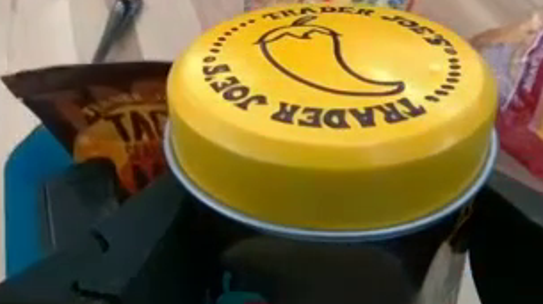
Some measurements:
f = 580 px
(1) Which has the lower depth value, the round yellow lid or the brown taco seasoning packet at (98, 104)? Answer in a sentence.
Solution: The round yellow lid is closer to the camera.
(2) need width of the round yellow lid
[millimeters] Answer in a sentence.
Solution: I'd say 44 mm.
